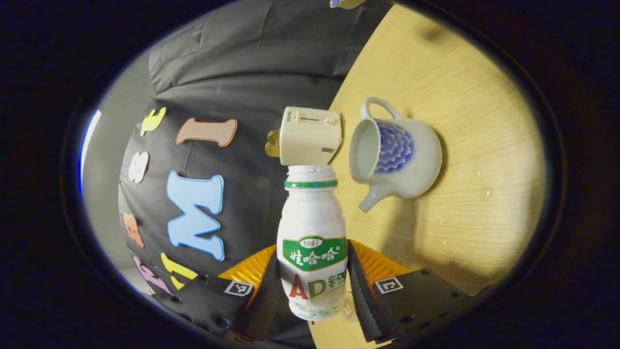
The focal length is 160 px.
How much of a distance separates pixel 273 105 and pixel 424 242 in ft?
2.241

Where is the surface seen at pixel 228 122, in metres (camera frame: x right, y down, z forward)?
(-0.345, -0.254, 0.543)

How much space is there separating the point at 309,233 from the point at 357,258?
48 millimetres

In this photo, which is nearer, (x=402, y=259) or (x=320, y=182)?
(x=320, y=182)

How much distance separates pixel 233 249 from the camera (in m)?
0.466

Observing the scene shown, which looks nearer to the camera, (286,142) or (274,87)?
(286,142)

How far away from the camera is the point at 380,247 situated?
17.9cm

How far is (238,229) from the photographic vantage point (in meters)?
0.484

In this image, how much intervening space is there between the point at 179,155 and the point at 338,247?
73.1cm

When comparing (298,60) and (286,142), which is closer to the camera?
(286,142)

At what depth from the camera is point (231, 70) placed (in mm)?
483

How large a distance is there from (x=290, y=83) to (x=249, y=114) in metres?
0.236

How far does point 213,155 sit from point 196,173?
110 millimetres

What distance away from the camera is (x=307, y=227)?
9.4cm

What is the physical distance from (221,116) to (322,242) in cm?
69.3

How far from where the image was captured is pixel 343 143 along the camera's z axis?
0.418m

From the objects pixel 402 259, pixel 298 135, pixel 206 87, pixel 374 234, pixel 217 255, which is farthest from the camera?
pixel 206 87

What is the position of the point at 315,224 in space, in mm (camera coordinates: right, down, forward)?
(3, 35, 95)

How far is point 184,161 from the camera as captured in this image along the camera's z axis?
490 millimetres

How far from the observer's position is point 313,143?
0.369 meters

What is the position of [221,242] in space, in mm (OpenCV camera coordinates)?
(-335, 276, 458)

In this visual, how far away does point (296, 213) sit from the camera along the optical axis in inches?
3.92

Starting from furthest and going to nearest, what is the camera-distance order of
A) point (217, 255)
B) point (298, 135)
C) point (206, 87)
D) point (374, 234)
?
1. point (206, 87)
2. point (217, 255)
3. point (298, 135)
4. point (374, 234)
